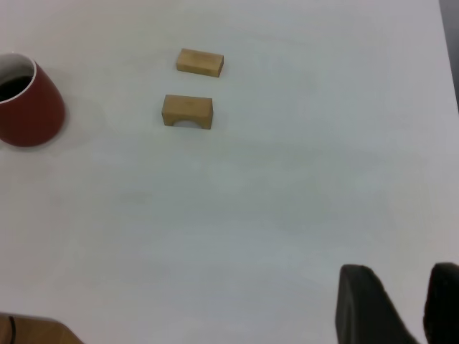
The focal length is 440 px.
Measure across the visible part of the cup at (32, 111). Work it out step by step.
True size ~ 11.0 cm
Opposite edges: (32, 60), (32, 146)
Apparent size = 146 - 60 = 86 px
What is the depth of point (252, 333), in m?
0.467
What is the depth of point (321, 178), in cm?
55.6
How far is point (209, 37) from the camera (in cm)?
67.3
